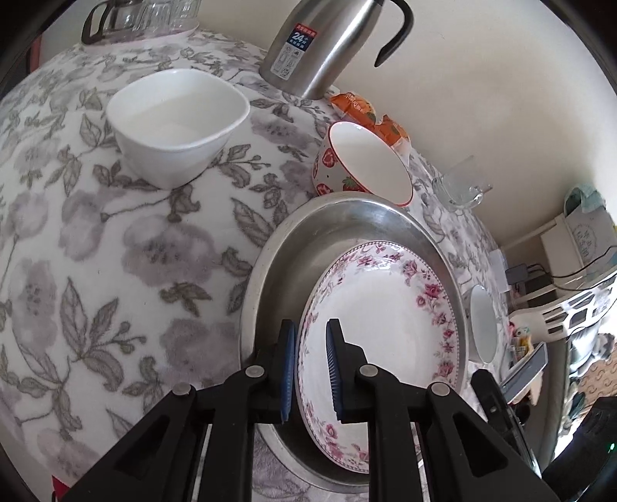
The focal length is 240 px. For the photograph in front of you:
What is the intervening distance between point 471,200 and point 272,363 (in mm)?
457

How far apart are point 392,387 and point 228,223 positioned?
0.553 ft

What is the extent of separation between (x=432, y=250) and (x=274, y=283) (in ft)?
0.564

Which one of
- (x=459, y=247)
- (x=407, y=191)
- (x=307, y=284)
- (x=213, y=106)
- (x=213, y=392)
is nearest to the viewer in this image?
(x=213, y=392)

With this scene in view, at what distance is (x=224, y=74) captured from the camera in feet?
0.828

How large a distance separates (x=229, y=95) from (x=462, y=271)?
1.387ft

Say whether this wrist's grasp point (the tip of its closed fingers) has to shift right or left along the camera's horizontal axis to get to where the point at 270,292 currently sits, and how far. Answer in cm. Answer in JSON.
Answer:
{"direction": "left", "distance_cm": 2.0}

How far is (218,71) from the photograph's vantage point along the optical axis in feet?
0.823

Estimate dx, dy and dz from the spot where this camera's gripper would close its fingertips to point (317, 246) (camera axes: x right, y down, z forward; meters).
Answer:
(0.007, -0.047, 0.027)

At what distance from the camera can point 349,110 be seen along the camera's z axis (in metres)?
0.314

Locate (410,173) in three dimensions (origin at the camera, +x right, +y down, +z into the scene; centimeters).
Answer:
(18.4, -16.4, 37.3)

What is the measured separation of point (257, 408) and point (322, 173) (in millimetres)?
204

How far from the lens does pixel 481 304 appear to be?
11.01 inches

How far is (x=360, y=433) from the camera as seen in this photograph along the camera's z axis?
134 mm

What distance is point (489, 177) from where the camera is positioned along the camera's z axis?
47.0 cm

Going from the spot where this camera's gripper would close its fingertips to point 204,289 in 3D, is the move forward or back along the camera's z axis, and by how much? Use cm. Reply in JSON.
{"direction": "forward", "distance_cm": 2.9}

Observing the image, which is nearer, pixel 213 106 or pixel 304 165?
pixel 213 106

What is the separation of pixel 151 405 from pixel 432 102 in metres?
0.652

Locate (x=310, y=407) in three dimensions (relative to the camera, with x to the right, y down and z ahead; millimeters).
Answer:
(2, 82, 120)

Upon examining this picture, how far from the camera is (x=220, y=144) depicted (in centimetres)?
15.6

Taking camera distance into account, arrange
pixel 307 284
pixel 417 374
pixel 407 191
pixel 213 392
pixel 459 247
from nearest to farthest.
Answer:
pixel 213 392
pixel 307 284
pixel 417 374
pixel 407 191
pixel 459 247

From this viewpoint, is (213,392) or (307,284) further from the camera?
(307,284)

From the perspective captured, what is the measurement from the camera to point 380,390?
0.067m

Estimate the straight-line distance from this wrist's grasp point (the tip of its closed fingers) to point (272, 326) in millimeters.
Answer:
20

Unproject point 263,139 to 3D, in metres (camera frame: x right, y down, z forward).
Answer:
(-0.050, -0.142, 0.238)

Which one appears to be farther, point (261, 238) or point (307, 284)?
point (261, 238)

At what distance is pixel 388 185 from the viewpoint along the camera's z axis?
259mm
